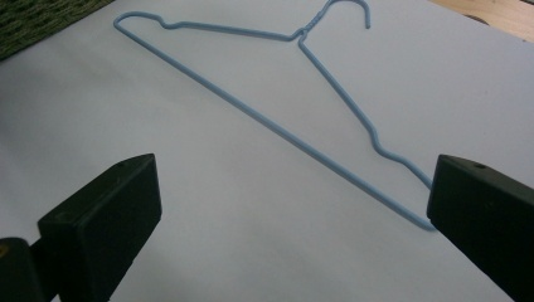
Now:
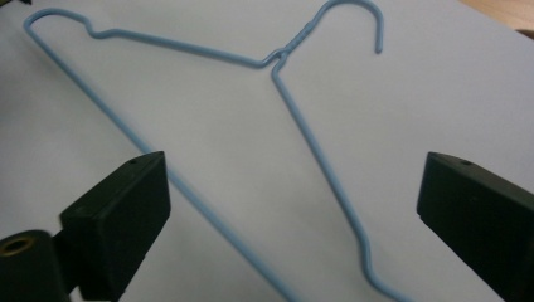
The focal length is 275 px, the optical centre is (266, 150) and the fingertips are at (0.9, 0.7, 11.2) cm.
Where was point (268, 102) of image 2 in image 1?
[299, 60]
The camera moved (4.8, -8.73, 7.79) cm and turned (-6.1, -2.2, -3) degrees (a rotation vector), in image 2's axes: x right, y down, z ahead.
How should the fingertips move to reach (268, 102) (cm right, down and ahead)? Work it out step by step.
Match in image 1: (299, 60)
Lens distortion: small
With the camera's turn undone = (299, 60) rotated by (6.1, 2.2, 3) degrees = (317, 28)
Shift in y = 28 - 102 = -74 px
Pixels from centre = 28 - 150 = -122 px
Depth = (focal length * move down - pixels from centre * move ahead) / shift = (275 * (-8.73) - (-122) * 7.79) / (-74) = (-2400.75 - (-950.38)) / (-74) = -1450.37 / (-74) = 19.6 cm
Right of the camera = (x - centre x) * depth / focal length = (268 - 266) * 19.6 / 275 = 0.1 cm
Down from the camera = (y - centre y) * depth / focal length = (102 - 150) * 19.6 / 275 = -3.4 cm
From the fingertips = (right, down, depth) - fingertips = (0.1, -3.4, 19.6) - (0.9, 0.7, 11.2) = (-0.8, -4.1, 8.4) cm
Between the fingers? no
